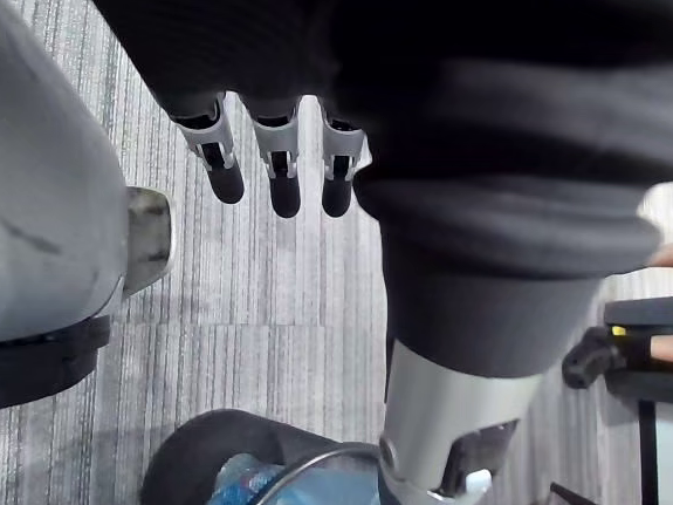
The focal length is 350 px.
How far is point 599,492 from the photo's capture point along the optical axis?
0.797 metres

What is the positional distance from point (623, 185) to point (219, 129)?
12.0 cm

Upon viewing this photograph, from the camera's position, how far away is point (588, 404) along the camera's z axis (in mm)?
806

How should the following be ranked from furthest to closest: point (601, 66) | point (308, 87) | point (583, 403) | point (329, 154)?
point (583, 403)
point (329, 154)
point (308, 87)
point (601, 66)

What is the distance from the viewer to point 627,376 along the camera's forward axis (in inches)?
35.57

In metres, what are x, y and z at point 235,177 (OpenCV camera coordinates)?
(-0.046, -0.034, 0.167)

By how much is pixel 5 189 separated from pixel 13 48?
0.128 ft

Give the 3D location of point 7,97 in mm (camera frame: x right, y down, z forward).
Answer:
(-83, -39, 94)

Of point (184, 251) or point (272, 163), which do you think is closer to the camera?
point (272, 163)

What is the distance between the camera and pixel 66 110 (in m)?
0.119

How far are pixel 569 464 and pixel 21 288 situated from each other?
1.011 m

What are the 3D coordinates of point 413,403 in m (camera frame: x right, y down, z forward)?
(0.017, 0.033, 0.076)

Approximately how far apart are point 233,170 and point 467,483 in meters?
0.144

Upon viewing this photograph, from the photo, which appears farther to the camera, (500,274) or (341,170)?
(341,170)

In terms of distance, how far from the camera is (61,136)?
11.3cm

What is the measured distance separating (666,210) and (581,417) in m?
0.823

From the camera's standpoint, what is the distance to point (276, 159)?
162 mm

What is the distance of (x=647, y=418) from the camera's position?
93.4 centimetres

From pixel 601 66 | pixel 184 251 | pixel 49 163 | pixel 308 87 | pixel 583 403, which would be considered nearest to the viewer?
pixel 601 66

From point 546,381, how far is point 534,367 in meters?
0.840

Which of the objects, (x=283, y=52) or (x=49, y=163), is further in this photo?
(x=49, y=163)

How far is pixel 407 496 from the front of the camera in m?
0.089

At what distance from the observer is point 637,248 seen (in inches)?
2.33
